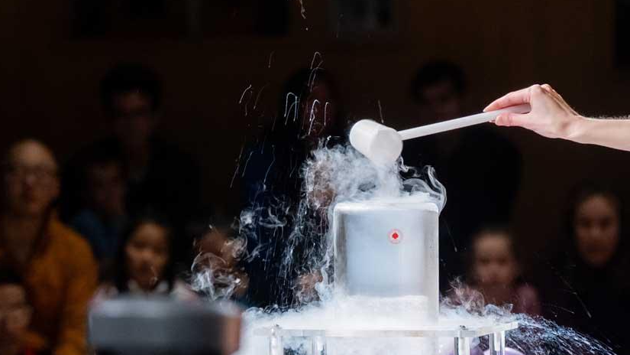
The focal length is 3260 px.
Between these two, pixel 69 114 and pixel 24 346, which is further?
pixel 69 114

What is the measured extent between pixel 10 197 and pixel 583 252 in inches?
66.6

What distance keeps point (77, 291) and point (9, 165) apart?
644 millimetres

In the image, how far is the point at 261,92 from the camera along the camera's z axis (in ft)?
43.0

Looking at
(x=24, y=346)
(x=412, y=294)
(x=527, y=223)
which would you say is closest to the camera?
(x=412, y=294)

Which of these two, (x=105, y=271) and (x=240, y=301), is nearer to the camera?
(x=240, y=301)

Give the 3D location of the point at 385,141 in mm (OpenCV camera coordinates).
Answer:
(91, -46, 4217)

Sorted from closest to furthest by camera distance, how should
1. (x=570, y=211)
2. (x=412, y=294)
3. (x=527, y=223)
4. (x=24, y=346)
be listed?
(x=412, y=294) < (x=24, y=346) < (x=570, y=211) < (x=527, y=223)

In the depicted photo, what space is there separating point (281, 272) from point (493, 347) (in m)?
0.78

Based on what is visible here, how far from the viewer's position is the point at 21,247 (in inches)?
369

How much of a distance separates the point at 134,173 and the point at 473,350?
597 cm

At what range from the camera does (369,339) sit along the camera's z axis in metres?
4.08

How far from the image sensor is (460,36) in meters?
13.2

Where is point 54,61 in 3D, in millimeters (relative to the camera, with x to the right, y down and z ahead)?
(-1056, -469, 13286)

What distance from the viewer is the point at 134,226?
8572 mm

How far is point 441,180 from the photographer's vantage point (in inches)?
398

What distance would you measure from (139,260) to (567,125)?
13.2ft

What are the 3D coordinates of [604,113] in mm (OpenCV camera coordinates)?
(1173, -259, 13183)

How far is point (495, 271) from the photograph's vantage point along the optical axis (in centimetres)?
878

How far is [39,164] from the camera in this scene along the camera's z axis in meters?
9.61

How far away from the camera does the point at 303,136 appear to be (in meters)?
9.59

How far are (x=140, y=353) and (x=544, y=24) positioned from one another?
425 inches
